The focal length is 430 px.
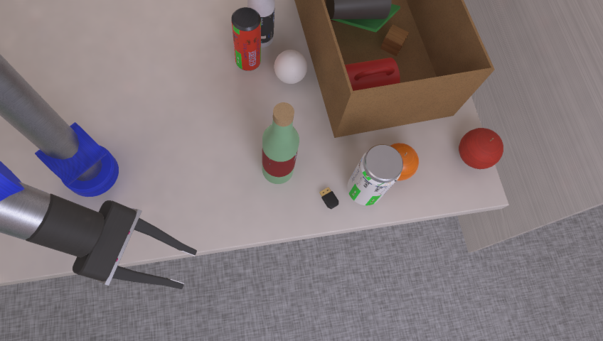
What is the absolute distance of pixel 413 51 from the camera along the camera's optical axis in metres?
0.938

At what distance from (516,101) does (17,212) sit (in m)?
1.195

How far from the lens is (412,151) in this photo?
786 mm

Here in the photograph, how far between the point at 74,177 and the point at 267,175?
31.7 cm

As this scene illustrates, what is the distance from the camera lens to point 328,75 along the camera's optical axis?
2.631 feet

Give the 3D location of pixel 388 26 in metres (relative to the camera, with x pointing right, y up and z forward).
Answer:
(0.195, 0.322, 0.956)

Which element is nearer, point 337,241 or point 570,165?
point 570,165

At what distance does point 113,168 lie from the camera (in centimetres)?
75.7

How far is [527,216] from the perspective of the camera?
1.214 m

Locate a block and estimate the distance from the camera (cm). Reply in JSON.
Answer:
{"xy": [394, 40], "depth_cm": 89.5}

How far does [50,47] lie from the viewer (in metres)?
0.867

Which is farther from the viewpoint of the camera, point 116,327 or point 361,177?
point 116,327

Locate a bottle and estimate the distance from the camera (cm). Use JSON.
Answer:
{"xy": [280, 145], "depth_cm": 66.0}

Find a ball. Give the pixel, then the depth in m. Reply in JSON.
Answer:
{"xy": [290, 67], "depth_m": 0.828}

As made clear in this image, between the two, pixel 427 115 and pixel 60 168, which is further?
pixel 427 115

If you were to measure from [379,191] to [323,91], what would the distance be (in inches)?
10.23

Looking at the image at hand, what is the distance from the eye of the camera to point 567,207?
1057 mm

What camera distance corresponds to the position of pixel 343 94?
0.731 m

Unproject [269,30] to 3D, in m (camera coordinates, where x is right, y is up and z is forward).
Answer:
(-0.064, 0.285, 0.868)

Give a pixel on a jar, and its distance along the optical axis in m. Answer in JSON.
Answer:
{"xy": [375, 174], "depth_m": 0.677}

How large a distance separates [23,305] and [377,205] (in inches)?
48.84
